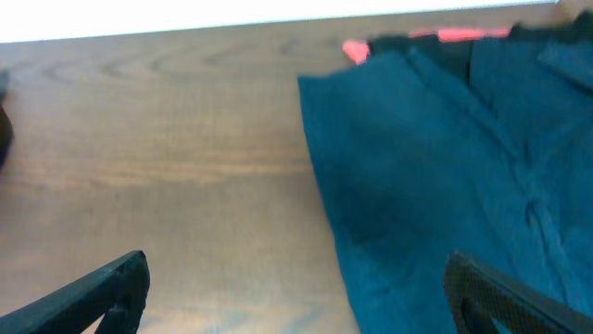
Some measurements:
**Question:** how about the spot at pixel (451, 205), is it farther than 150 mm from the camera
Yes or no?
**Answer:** Yes

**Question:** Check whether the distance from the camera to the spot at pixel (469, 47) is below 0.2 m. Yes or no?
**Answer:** No

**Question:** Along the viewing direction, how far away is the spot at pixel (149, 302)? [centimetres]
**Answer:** Maybe 35.8 cm.

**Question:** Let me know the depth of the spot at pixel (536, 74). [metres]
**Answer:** About 0.472 m.

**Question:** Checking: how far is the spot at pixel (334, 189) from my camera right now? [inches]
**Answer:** Depth: 16.2 in.

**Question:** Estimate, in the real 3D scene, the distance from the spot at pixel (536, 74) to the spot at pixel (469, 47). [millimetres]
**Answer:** It's about 110 mm.

